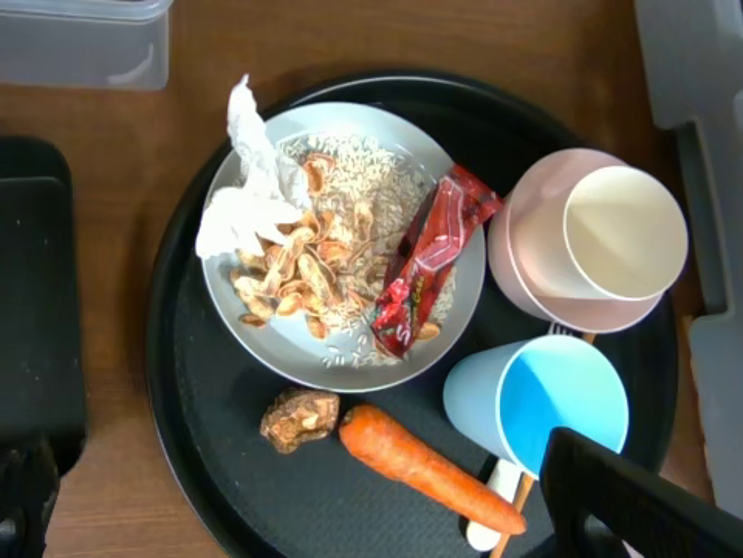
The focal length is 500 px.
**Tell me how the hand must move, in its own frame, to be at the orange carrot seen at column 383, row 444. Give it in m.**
Right 0.05 m; down 0.14 m; forward 0.15 m

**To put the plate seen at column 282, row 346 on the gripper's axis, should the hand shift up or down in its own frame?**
Down

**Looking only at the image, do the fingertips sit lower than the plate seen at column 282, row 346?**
Yes

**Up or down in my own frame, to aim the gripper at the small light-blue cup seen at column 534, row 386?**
Down

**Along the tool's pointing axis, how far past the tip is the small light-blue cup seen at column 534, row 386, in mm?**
180 mm

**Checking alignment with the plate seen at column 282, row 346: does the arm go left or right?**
Left

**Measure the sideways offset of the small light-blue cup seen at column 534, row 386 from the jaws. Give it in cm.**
Right 14 cm

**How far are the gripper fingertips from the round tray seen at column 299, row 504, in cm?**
24 cm

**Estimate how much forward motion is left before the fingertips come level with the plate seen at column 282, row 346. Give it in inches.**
8 in

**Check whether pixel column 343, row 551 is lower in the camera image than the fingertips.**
Yes

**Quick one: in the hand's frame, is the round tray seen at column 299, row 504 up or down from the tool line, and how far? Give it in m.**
Down 0.19 m

